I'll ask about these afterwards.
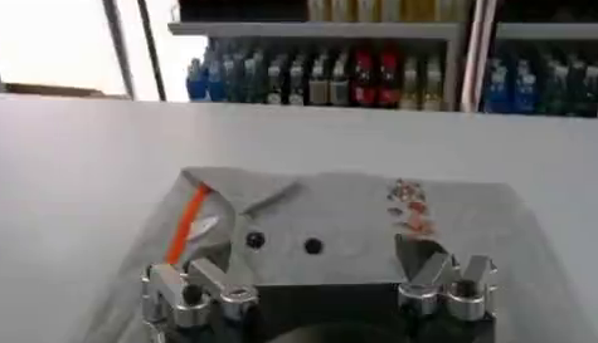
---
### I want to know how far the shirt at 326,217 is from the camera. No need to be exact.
36 cm

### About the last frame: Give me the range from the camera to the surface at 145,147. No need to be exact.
49 cm

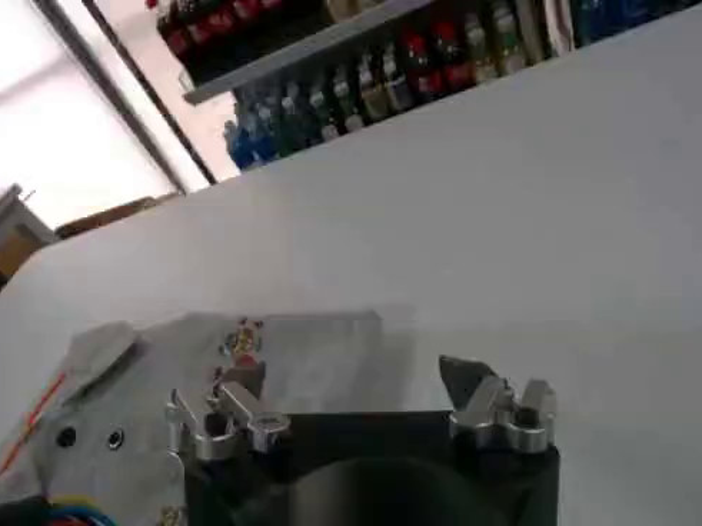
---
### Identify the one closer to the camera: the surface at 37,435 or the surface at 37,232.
The surface at 37,435

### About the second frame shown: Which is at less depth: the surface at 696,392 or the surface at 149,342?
The surface at 696,392

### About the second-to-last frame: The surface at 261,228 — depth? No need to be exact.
34 cm

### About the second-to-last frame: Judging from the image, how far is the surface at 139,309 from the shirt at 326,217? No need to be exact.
16 cm

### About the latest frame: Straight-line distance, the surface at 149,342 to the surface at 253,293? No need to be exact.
10 cm

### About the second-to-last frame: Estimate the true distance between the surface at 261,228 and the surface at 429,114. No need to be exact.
29 cm

